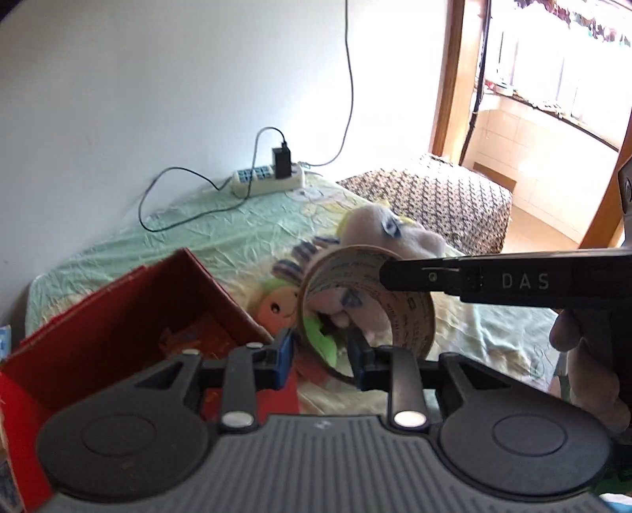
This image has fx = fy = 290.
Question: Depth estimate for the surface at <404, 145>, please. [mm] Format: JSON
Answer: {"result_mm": 1190}

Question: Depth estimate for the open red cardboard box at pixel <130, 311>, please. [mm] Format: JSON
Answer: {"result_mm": 281}

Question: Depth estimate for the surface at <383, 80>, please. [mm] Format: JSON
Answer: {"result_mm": 896}

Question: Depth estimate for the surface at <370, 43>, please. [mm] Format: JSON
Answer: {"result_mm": 762}

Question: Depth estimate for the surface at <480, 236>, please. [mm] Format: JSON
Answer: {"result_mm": 867}

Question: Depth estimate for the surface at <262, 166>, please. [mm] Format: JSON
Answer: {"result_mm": 764}

